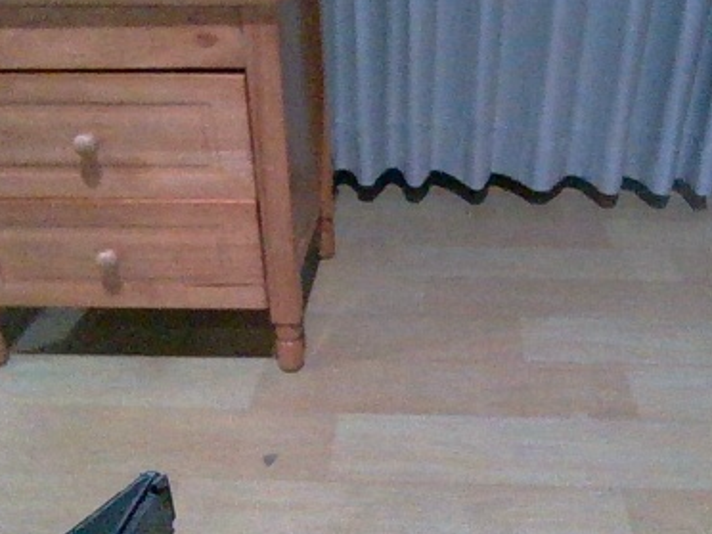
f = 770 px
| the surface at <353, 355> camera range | 110.0cm |
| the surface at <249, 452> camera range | 91.3cm |
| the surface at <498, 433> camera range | 93.0cm |
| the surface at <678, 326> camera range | 112.7cm |
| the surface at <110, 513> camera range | 8.9cm |
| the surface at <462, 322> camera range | 116.4cm |
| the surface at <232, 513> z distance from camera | 82.2cm |
